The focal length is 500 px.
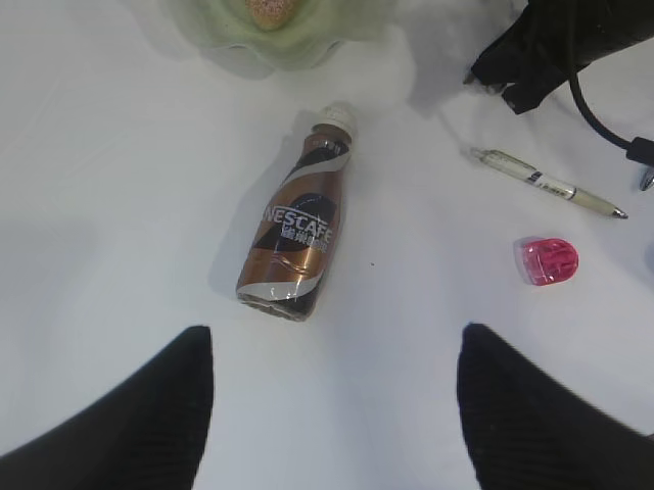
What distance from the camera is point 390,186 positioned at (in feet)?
1.40

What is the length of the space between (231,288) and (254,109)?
15.1 cm

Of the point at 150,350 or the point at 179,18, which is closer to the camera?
the point at 150,350

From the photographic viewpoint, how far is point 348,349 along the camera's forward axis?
1.299 ft

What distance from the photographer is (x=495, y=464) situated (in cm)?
9.8

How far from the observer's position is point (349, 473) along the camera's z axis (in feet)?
1.24

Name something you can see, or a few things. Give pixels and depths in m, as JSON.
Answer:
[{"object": "coffee", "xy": [297, 230], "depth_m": 0.349}, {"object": "pink pencil sharpener", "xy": [549, 260], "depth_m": 0.418}]

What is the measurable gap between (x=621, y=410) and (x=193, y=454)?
42.6 centimetres

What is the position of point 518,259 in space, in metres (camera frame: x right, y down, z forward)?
(0.162, 0.027, 0.431)

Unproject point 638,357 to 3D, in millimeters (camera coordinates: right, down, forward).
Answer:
(262, 110, 429)

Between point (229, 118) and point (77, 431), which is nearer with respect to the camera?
point (77, 431)

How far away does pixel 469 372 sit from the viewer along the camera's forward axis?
0.11 metres

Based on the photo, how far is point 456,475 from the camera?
38.9 cm

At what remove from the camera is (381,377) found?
0.40 meters

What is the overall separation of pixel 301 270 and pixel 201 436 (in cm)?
23.4

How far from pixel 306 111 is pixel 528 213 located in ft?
0.70

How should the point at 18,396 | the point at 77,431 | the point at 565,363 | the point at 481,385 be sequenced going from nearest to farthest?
the point at 77,431, the point at 481,385, the point at 18,396, the point at 565,363

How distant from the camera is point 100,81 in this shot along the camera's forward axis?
411 mm
